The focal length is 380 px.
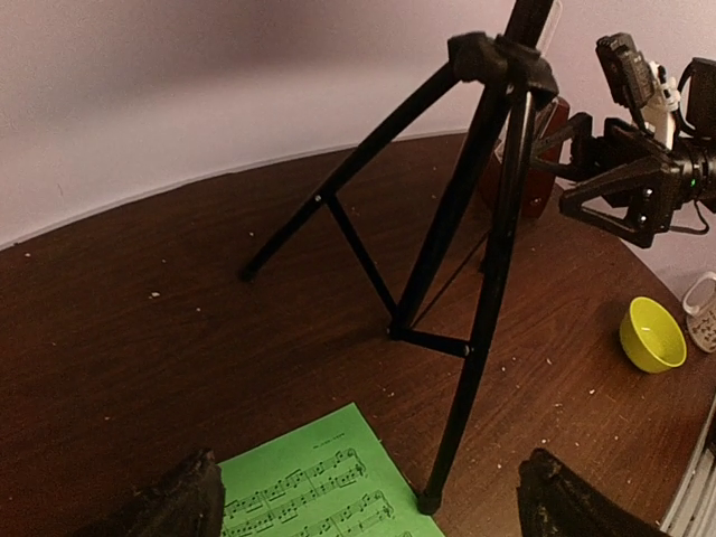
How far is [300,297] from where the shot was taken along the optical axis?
0.395m

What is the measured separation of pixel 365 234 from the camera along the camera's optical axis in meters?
0.477

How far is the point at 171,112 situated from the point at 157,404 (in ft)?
1.183

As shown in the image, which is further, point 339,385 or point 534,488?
point 339,385

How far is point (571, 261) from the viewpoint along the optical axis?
0.533 metres

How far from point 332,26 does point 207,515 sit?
0.569m

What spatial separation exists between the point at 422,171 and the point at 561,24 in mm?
488

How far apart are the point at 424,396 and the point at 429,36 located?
57.7 centimetres

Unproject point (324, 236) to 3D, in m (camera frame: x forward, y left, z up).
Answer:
(0.461, 0.053, 0.053)

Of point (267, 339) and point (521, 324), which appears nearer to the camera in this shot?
point (267, 339)

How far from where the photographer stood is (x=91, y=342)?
0.997 feet

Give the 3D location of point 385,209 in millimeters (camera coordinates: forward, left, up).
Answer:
(519, -25, 98)

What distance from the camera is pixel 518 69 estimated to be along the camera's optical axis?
0.150 meters

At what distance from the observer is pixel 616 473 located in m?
0.313

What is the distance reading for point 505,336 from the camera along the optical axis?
0.413 m

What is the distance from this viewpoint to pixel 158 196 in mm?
455

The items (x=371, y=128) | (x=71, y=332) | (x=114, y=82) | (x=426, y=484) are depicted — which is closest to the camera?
(x=426, y=484)
